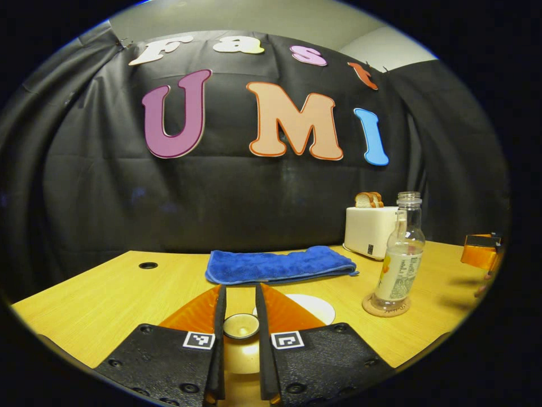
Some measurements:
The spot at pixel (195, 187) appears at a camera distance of 49.2 centimeters.
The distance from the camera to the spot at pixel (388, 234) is 39.3 centimeters.
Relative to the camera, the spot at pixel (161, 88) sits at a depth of 39.7 centimeters.
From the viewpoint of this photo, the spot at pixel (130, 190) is 43.8 centimeters away.
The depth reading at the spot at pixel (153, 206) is 46.6 centimeters.
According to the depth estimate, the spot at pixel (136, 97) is 40.8 centimeters from the camera.
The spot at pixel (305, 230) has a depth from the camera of 58.0 centimeters.
